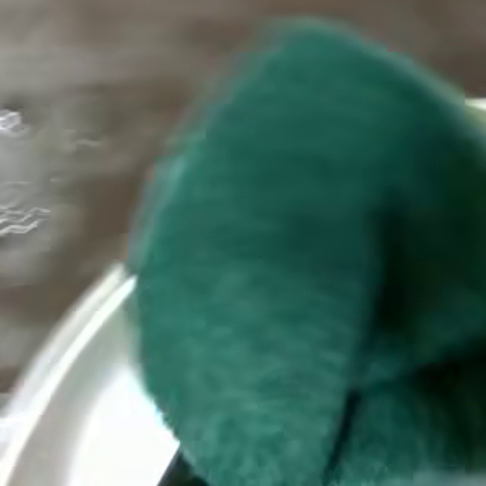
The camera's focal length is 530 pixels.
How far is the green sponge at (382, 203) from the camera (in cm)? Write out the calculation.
Real size ≈ 8.5 cm
Edge pixels: (359, 40), (422, 471)
Size in pixels = √((422 − 359)² + (471 − 40)²) = 436 px
Distance from the camera = focal length × real size ÷ size in pixels = 530 × 8.5 ÷ 436 = 10.3 cm
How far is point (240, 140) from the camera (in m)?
0.097
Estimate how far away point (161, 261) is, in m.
0.095
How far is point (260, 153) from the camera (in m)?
0.097
